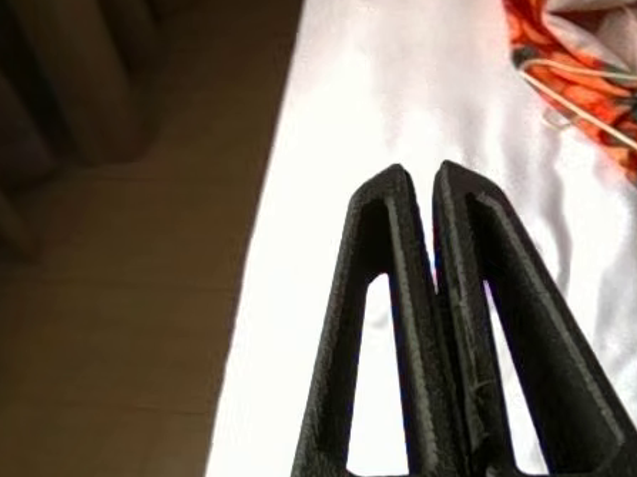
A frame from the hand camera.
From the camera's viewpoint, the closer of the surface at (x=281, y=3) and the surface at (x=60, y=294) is the surface at (x=60, y=294).
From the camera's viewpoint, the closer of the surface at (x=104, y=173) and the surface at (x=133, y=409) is the surface at (x=133, y=409).
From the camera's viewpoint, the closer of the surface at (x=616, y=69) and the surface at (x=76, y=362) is the surface at (x=616, y=69).
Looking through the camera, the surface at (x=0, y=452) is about 1.35 m away.
